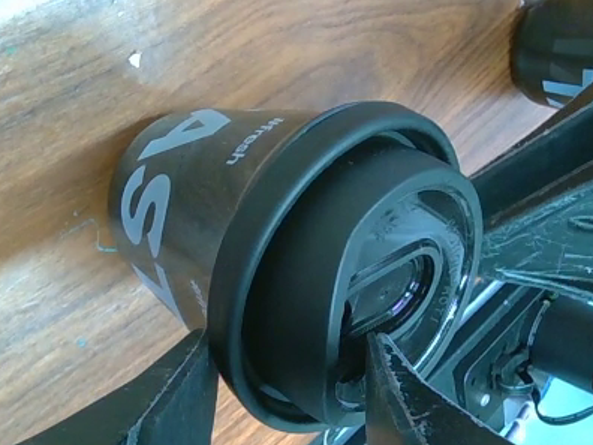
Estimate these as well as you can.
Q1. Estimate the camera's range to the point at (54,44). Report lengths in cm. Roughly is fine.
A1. I'd estimate 18 centimeters.

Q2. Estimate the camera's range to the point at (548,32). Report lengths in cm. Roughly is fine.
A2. I'd estimate 32 centimeters.

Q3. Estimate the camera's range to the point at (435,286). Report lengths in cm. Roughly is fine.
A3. I'd estimate 15 centimeters.

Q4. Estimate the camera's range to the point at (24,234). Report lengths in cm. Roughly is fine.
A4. I'd estimate 19 centimeters.

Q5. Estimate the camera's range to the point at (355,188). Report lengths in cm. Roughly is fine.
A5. I'd estimate 13 centimeters.

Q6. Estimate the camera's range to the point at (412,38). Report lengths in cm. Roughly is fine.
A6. I'd estimate 28 centimeters.

